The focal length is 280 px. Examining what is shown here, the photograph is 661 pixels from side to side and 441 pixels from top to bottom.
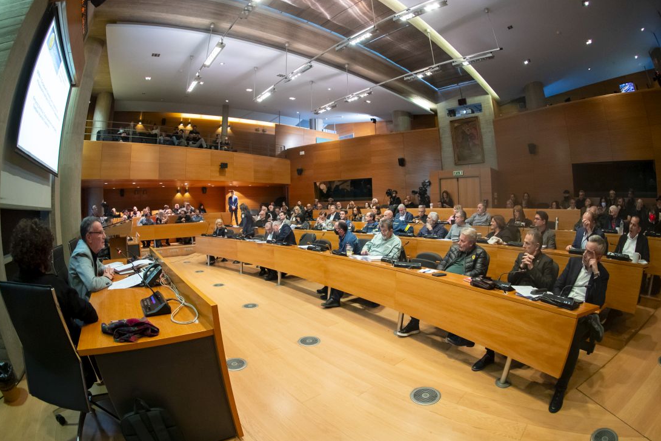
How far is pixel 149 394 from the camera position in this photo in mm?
1408

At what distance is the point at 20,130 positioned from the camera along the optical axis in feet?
8.00

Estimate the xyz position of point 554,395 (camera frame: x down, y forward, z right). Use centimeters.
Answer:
(125, 203, 161)

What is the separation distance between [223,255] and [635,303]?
276 inches

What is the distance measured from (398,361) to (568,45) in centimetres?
1076

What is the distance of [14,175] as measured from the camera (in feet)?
8.56

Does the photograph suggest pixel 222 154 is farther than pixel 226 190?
No

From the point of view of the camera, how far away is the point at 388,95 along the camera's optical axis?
42.5 ft

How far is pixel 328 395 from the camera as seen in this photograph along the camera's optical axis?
84.8 inches

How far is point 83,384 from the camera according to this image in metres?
1.39

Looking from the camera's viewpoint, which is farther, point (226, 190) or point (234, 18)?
point (226, 190)

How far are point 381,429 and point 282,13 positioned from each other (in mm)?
9899

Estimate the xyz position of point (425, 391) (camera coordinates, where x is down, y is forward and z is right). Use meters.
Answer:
(1.32, 2.19, 0.73)

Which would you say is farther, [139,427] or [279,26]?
[279,26]

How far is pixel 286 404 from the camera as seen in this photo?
6.72ft

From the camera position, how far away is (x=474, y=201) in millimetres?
10817

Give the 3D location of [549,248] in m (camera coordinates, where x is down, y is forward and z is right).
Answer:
(0.41, 4.18, 3.23)

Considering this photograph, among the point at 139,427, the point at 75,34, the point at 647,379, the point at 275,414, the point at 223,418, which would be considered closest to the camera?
the point at 139,427

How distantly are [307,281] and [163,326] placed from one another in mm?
4165

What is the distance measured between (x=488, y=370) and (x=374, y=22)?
8.66 metres

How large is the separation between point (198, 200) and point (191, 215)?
517 cm

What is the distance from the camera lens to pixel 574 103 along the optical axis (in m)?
9.17

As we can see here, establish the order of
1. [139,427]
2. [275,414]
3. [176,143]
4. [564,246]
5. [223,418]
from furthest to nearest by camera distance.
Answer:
[176,143] > [564,246] > [275,414] > [223,418] > [139,427]
